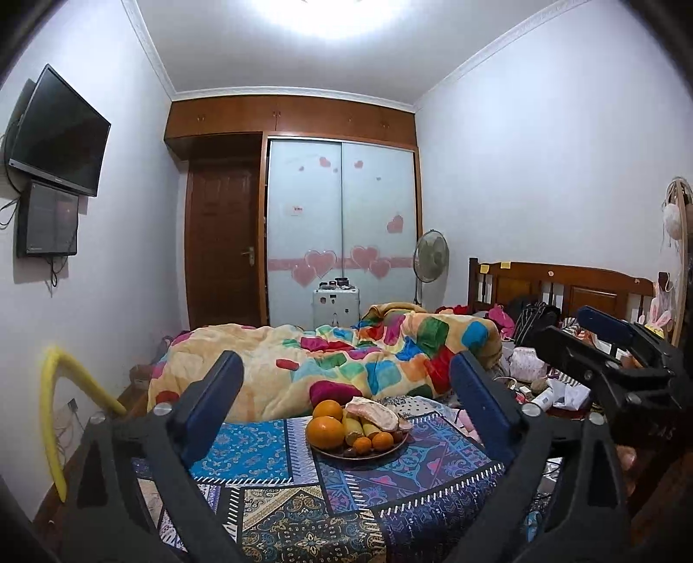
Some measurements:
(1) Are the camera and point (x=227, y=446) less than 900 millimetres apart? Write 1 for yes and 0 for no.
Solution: 1
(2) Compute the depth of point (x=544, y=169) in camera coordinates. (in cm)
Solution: The depth is 113.5 centimetres.
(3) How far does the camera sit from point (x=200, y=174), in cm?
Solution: That's 252.2 centimetres.
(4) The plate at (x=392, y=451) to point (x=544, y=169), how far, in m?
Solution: approx 1.604 metres
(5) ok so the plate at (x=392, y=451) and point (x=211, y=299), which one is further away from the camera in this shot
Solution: Looks like point (x=211, y=299).
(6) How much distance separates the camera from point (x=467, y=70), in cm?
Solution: I'd estimate 153.5 centimetres.
